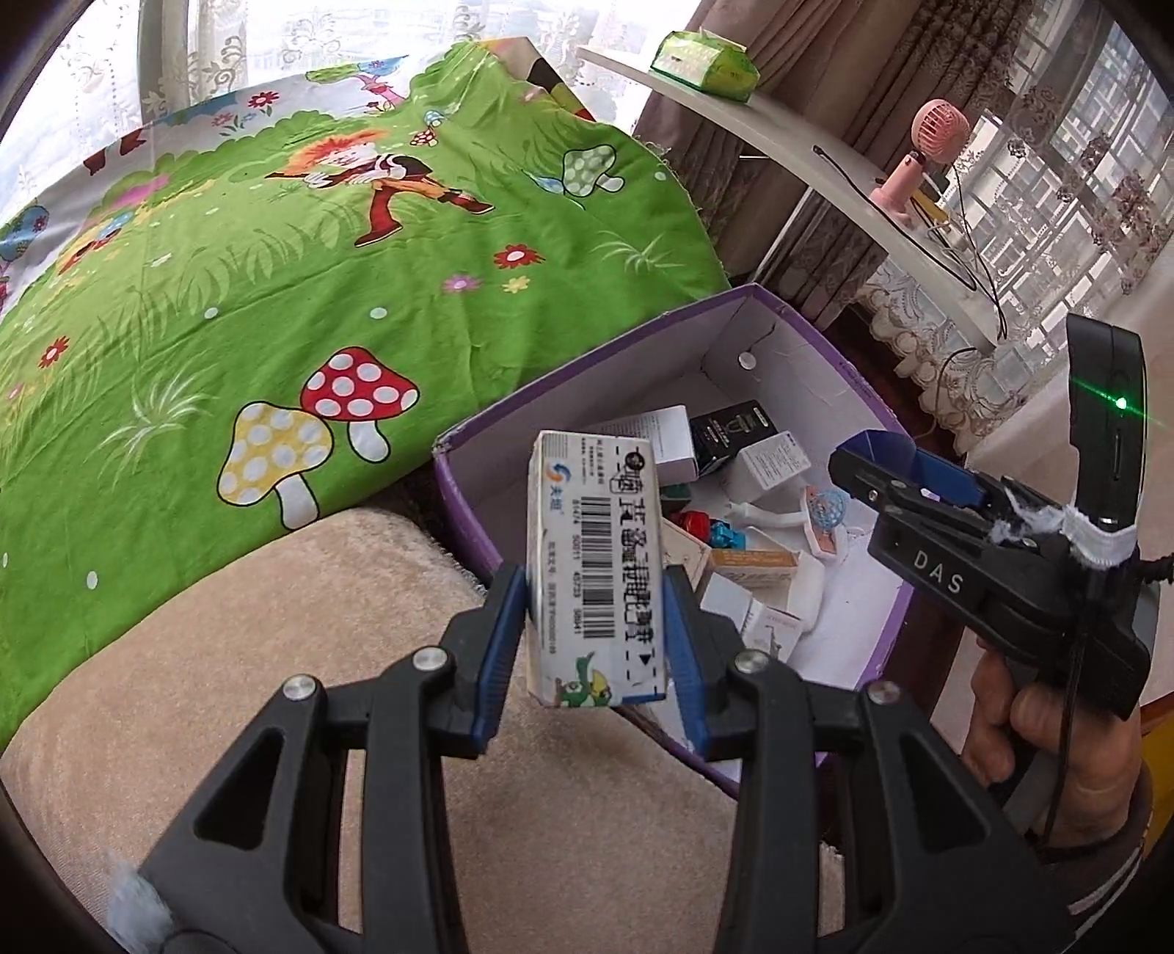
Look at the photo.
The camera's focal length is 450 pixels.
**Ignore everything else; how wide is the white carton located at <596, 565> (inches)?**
1.4 in.

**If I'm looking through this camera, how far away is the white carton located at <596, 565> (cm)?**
11.0 cm.

